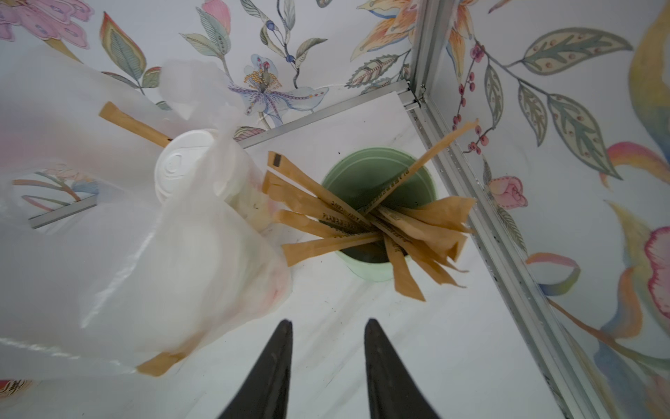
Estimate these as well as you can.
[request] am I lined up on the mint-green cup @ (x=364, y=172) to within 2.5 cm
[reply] nope
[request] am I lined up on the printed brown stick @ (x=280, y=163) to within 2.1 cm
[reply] nope
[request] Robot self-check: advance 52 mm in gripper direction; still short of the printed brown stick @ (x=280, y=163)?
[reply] yep
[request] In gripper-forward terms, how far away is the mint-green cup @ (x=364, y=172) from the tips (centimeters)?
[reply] ~17.8 cm
